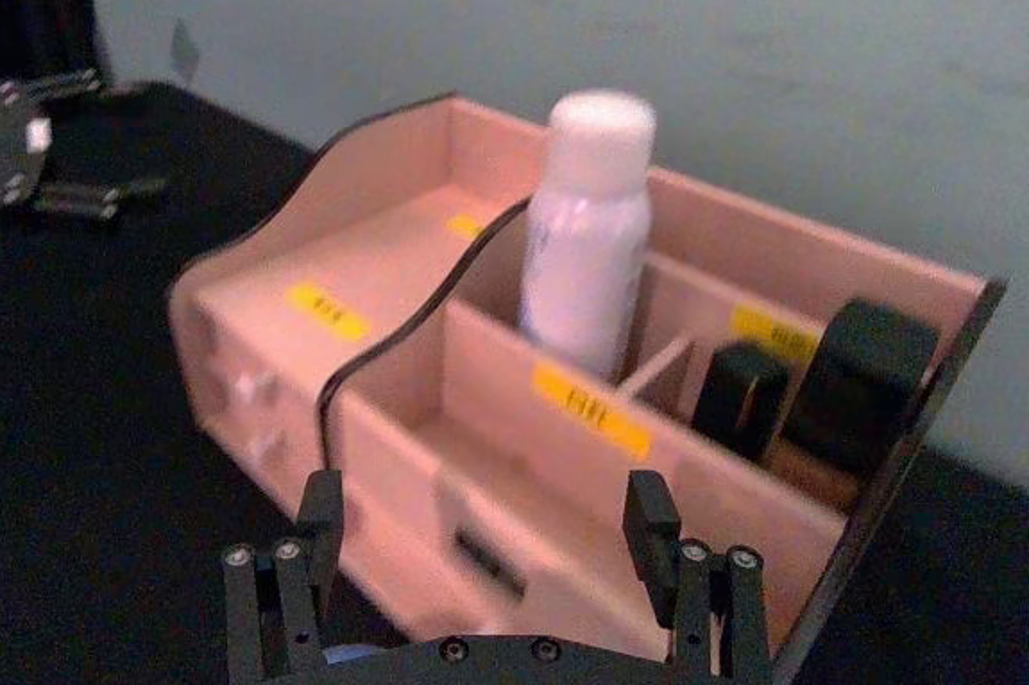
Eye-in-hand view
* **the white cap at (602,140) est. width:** 3.3 cm.
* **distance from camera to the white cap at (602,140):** 22.7 cm.
